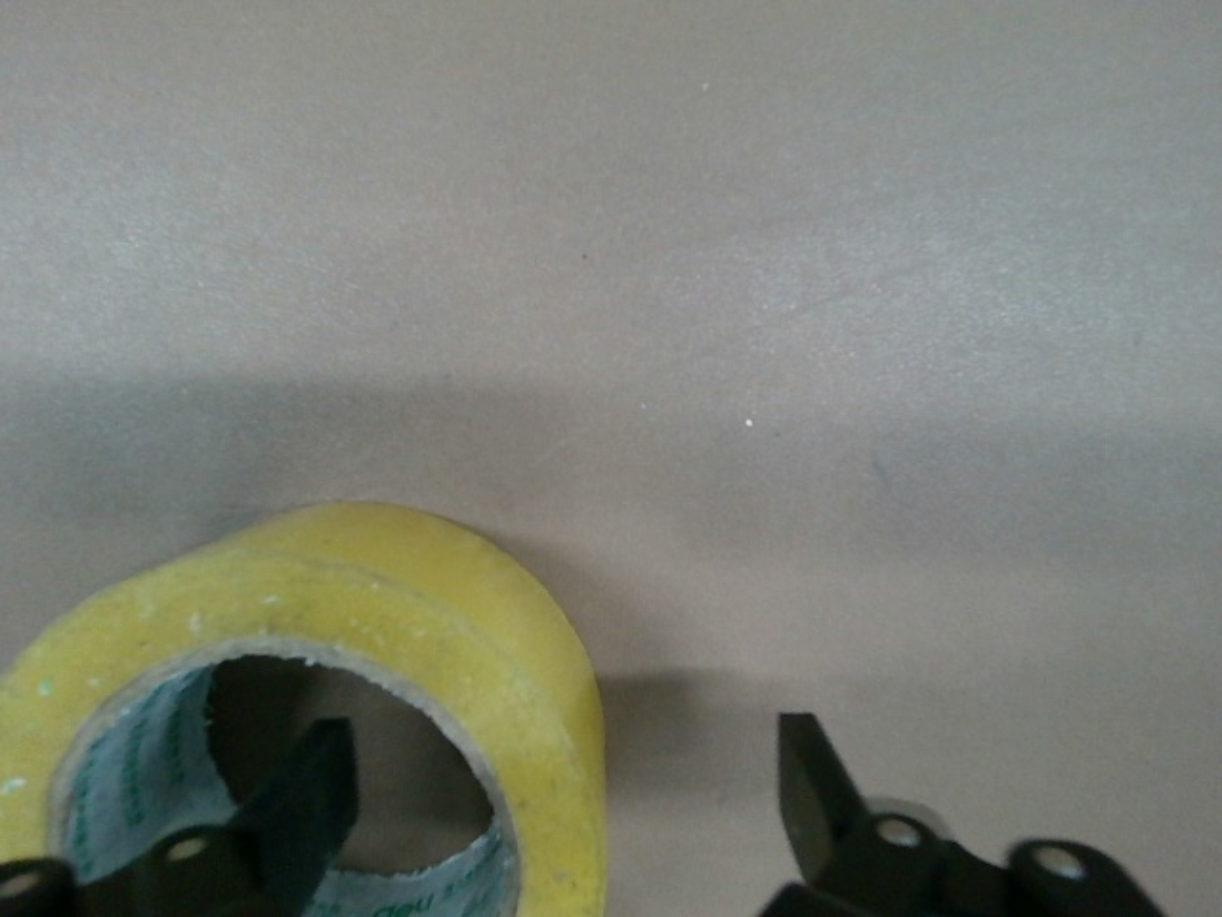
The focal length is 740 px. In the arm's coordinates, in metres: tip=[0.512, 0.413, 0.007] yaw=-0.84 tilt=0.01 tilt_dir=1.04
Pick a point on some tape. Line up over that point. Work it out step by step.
Tape: pixel (388, 593)
Where the gripper would land: (567, 730)
Gap right in the picture ~ -0.026 m
Gap up in the picture ~ 0.043 m
Picture right, in the arm's axes = (cos(yaw), sin(yaw)) = (cos(-0.84), sin(-0.84)) = (0.667, -0.745)
Picture up, in the arm's axes = (-sin(yaw), cos(yaw)) = (0.745, 0.667)
Move = gap right * picture right + gap up * picture up = -0.026 * (0.667, -0.745) + 0.043 * (0.745, 0.667) = (0.015, 0.048) m
New position = tip + move = (0.512, 0.413) + (0.015, 0.048) = (0.527, 0.461) m
Distance to move = sqrt(0.015**2 + 0.048**2) = 0.050 m
Lined up to begin with (within 0.02 m)? 0.050 >= 0.02, so no
